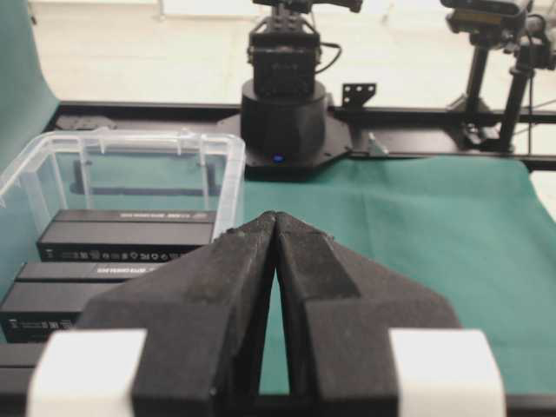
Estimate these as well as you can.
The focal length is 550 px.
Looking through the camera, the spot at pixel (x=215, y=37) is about 3.548 meters away.
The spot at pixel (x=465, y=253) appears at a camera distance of 0.120 meters.
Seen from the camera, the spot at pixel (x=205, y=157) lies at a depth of 0.513 meters.
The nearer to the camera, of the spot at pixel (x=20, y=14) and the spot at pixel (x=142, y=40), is the spot at pixel (x=20, y=14).
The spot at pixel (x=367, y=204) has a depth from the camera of 0.638 meters.
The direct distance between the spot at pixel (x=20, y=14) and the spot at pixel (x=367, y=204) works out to 0.508 meters.
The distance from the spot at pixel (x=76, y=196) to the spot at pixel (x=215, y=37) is 3.210 meters.
